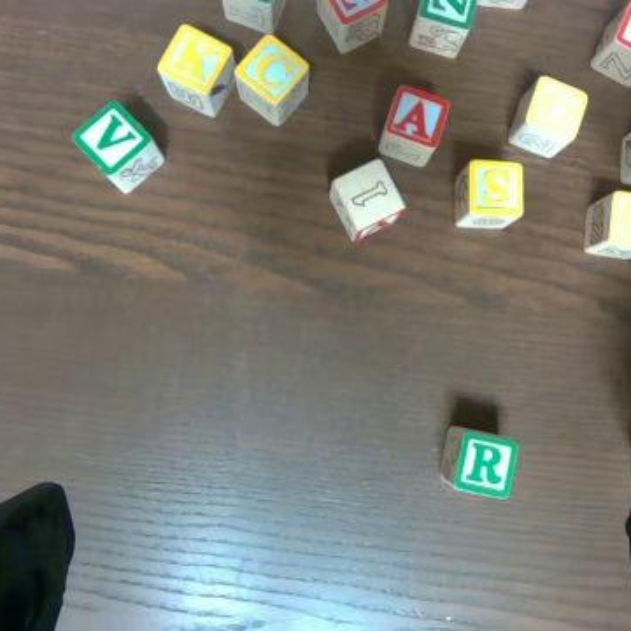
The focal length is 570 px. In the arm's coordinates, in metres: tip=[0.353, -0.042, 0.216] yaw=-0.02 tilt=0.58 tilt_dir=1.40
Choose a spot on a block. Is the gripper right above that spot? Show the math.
Block: at (195, 63)
Spot straight below the gripper: (303, 421)
Gap right in the image: about -0.062 m
Gap up in the image: about 0.188 m
Image right, in the arm's axes = (cos(yaw), sin(yaw)) = (cos(-0.02), sin(-0.02)) = (1.000, -0.020)
Image up, in the arm's axes = (-sin(yaw), cos(yaw)) = (0.020, 1.000)
Move = gap right * image right + gap up * image up = -0.062 * (1.000, -0.020) + 0.188 * (0.020, 1.000) = (-0.058, 0.189) m
New position = tip + move = (0.353, -0.042) + (-0.058, 0.189) = (0.295, 0.147) m
Distance to move = sqrt((-0.058)^2 + 0.189^2) = 0.198 m
Lined up (within 0.02 m)? 0.198 >= 0.02, so no
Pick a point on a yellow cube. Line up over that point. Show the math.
Yellow cube: at (491, 181)
Spot straight below the gripper: (303, 421)
Gap right in the image: about 0.097 m
Gap up in the image: about 0.130 m
Image right, in the arm's axes = (cos(yaw), sin(yaw)) = (cos(-0.02), sin(-0.02)) = (1.000, -0.020)
Image up, in the arm's axes = (-sin(yaw), cos(yaw)) = (0.020, 1.000)
Move = gap right * image right + gap up * image up = 0.097 * (1.000, -0.020) + 0.130 * (0.020, 1.000) = (0.100, 0.128) m
New position = tip + move = (0.353, -0.042) + (0.100, 0.128) = (0.453, 0.086) m
Distance to move = sqrt(0.100^2 + 0.128^2) = 0.162 m
Lined up before moving (within 0.02 m)? 0.162 >= 0.02, so no
